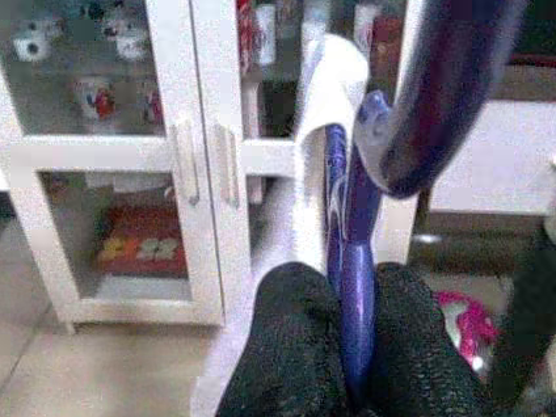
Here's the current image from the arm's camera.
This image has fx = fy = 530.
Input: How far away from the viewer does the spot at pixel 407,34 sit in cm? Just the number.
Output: 72.0
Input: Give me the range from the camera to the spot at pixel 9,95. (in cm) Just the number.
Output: 79.4
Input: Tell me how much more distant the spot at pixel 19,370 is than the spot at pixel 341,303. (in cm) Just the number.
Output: 93.3
